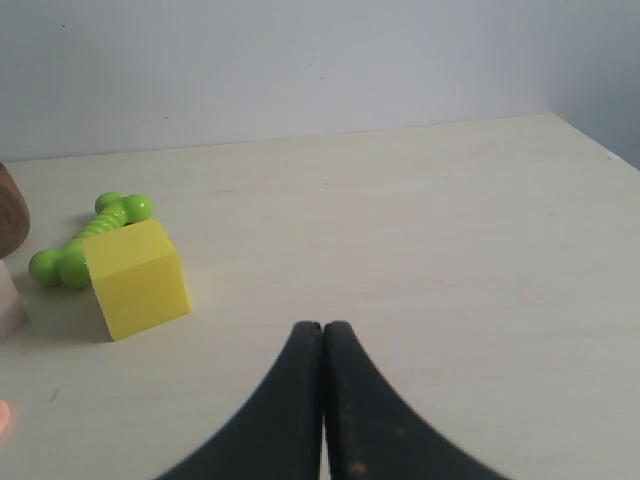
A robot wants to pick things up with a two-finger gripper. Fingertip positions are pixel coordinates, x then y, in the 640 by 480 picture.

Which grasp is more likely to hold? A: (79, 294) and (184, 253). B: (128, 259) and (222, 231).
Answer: A

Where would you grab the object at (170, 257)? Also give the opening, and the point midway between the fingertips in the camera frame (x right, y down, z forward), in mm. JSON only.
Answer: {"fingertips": [[80, 295], [187, 259]], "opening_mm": 81, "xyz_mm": [-143, 45, 389]}

